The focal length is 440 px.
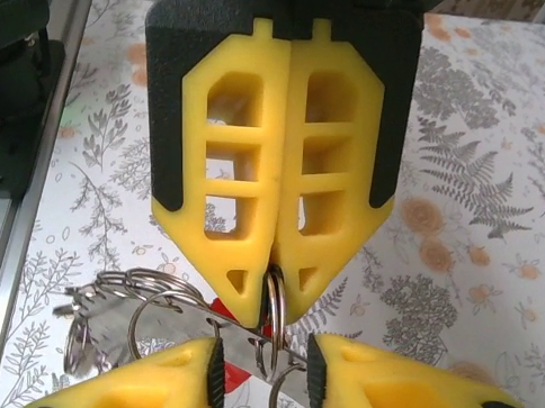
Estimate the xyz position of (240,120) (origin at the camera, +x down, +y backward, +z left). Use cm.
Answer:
(-1.8, -9.6, 0.7)

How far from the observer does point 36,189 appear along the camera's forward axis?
1.137 ft

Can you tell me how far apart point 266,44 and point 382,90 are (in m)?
0.03

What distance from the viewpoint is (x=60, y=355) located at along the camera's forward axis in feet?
0.91

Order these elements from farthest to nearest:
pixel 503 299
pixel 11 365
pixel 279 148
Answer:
pixel 503 299 → pixel 11 365 → pixel 279 148

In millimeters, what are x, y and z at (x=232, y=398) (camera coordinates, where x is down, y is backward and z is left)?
(122, -279, 25)

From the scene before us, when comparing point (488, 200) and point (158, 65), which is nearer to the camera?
point (158, 65)

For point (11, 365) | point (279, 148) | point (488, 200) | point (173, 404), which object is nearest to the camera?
point (173, 404)

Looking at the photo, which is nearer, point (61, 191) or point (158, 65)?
point (158, 65)

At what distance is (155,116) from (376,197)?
0.05 meters

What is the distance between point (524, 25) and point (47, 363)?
74.0 centimetres

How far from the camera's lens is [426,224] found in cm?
39.1

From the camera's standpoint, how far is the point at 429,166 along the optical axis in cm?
43.5

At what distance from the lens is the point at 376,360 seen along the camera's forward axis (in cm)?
7.8

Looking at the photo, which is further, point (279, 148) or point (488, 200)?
point (488, 200)

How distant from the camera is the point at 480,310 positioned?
1.140ft

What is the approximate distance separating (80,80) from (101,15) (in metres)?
0.12

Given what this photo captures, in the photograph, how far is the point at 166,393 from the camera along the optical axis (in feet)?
0.23

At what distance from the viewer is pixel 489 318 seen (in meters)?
0.34

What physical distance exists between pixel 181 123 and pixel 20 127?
350mm

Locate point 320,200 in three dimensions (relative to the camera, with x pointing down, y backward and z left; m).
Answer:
(-0.001, -0.110, -0.012)

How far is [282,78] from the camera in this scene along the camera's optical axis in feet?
0.27

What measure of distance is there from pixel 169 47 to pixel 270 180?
32 mm
